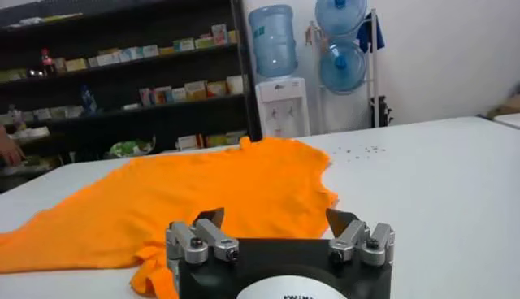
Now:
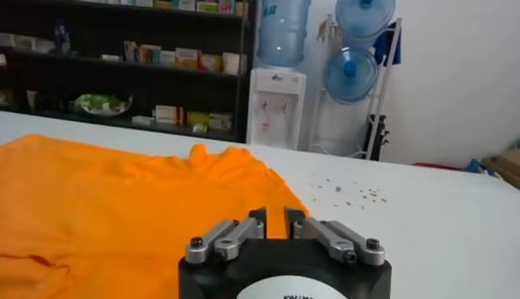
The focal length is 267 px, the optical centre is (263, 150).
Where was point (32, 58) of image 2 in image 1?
[67, 124]
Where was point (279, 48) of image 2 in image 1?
[274, 61]
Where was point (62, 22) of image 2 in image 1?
[87, 87]
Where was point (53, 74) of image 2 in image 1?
[85, 133]
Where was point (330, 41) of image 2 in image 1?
[317, 44]
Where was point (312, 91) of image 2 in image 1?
[312, 91]
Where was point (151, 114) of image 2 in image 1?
[175, 147]
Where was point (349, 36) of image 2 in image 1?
[333, 34]
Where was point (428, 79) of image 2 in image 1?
[415, 53]
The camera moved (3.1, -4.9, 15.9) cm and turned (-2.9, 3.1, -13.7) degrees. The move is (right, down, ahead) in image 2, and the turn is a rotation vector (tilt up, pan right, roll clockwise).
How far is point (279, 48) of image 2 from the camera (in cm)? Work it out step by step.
Match in image 1: (274, 61)
Lens distortion: small
Without the rotation = (274, 61) rotated by (2.9, -3.1, 13.7) degrees = (282, 50)
Parallax in x = 282 - 279 = 3 px, too small to triangulate
Depth by eye: about 143.0 cm
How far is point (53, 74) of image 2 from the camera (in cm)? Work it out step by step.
Match in image 1: (85, 133)
Lens distortion: small
Without the rotation = (85, 133) rotated by (2.9, -3.1, 13.7) degrees = (73, 73)
Parallax in x = 73 - 53 = 20 px
Pixels from centre = 73 - 263 = -190 px
Depth = (focal length * move right - pixels from centre * move ahead) / parallax = (267 * 3.1 - (-190) * 15.9) / 20 = (827.7 - (-3021)) / 20 = 3848.7 / 20 = 192.4 cm
